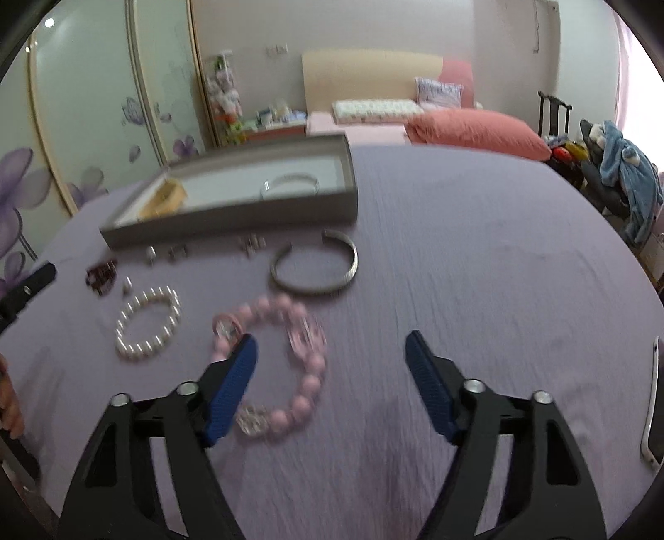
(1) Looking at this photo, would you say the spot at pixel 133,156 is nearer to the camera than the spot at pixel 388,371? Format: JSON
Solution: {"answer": false}
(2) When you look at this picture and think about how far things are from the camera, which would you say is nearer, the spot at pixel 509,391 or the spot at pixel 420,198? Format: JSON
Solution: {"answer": "spot at pixel 509,391"}
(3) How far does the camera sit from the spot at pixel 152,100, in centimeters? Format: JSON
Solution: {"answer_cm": 102.3}
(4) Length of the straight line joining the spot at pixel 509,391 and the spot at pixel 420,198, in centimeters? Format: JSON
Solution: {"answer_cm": 21.1}
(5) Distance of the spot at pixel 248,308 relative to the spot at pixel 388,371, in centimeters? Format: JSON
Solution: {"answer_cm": 10.3}
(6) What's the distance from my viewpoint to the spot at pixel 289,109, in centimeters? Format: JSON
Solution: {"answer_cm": 184.2}
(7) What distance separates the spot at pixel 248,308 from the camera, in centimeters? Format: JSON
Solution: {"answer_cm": 17.3}
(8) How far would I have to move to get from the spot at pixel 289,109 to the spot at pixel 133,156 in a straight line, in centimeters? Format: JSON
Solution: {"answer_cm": 134.2}
